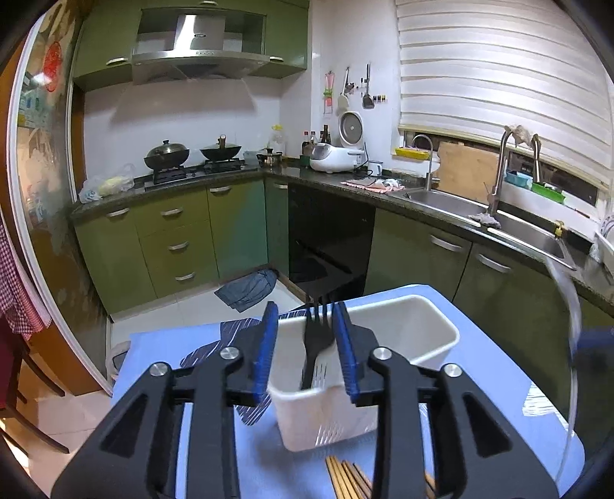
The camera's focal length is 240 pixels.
sensor-to-table at (480,346) distance (inches)	12
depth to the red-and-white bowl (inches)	Not in view.
pixel of the white plastic bin	(422,326)
the stove camera range (inches)	58
depth of the crumpled grey cloth (inches)	65
